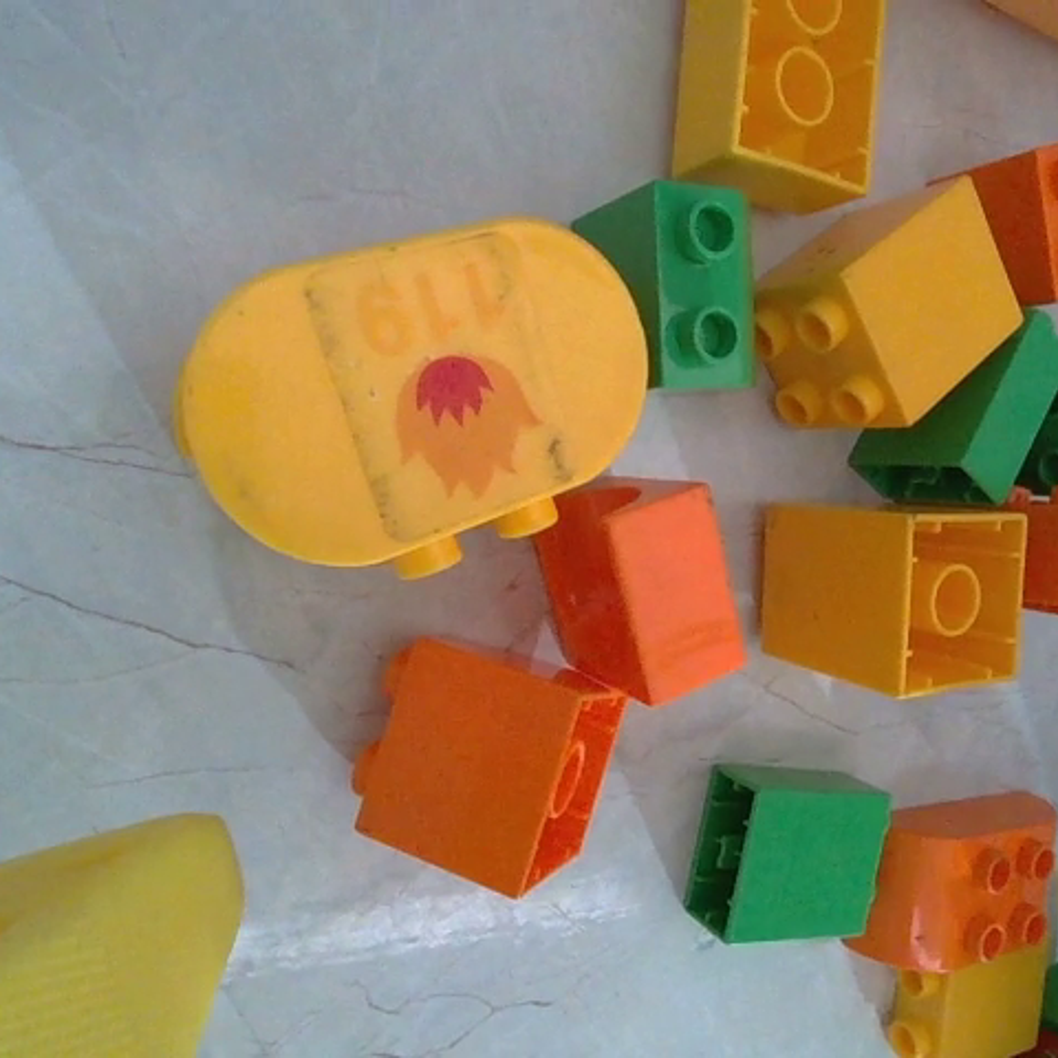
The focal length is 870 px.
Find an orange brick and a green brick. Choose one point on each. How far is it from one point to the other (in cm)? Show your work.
Orange brick: pixel (966, 869), depth ≈ 19.7 cm
Green brick: pixel (671, 236), depth ≈ 13.2 cm
Difference across the image ≈ 14.1 cm
Depth difference = 19.7 − 13.2 = 6.5 cm
Distance = √(difference across the image² + depth difference²) = √(14.1² + 6.5²) = 15.5 cm
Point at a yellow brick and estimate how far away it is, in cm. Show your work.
Pixel: (878, 318)
Opposite edges: (766, 361), (1003, 272)
Size in pixels = √((1003 − 766)² + (361 − 272)²) = 253 px
Real size ≈ 4.8 cm
Distance from the camera = focal length × real size ÷ size in pixels = 870 × 4.8 ÷ 253 = 16.5 cm
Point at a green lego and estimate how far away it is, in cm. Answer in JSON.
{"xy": [966, 452], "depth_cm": 16.6}
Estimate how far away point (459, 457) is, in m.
0.12
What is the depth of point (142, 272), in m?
0.12
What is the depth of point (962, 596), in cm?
15.9
